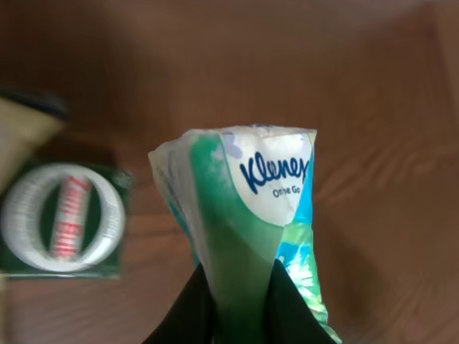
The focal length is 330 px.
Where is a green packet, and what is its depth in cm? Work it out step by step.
Location: (61, 208)
Endpoints: (57, 276), (63, 163)
Size in pixels = sqrt((63 - 57)^2 + (276 - 163)^2) = 113 px
Physical size ≈ 5.8 cm
Distance = focal length * physical size / size in pixels = 330 * 5.8 / 113 = 16.9 cm
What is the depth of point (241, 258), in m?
0.076
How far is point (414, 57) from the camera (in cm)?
58.1
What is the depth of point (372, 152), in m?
0.429
